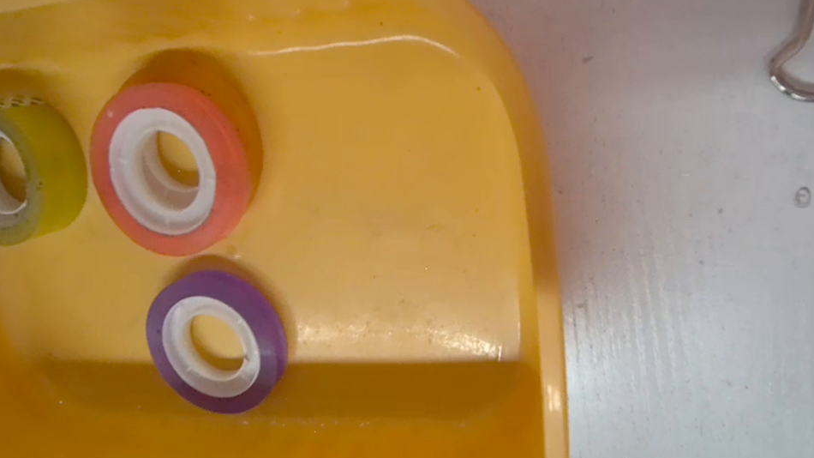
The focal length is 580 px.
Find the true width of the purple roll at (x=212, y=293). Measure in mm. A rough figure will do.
53 mm.
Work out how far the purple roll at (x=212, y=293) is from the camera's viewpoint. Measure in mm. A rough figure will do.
213 mm.
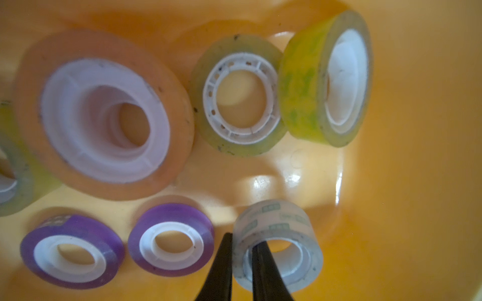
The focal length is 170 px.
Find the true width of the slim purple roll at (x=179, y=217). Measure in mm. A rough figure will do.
53 mm.
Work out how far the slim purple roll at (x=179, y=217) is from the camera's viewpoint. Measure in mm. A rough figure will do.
104 mm.
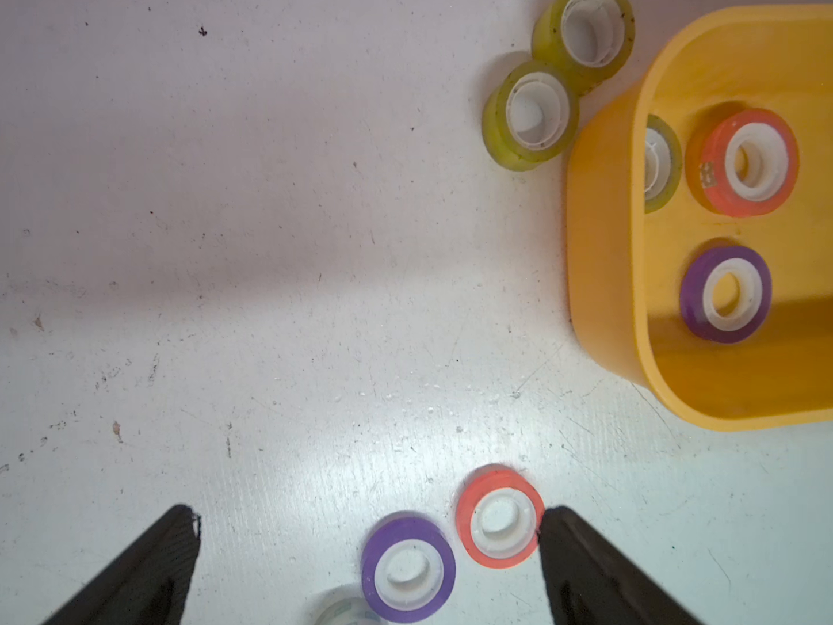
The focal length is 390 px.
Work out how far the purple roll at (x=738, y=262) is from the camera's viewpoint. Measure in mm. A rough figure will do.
223 mm.
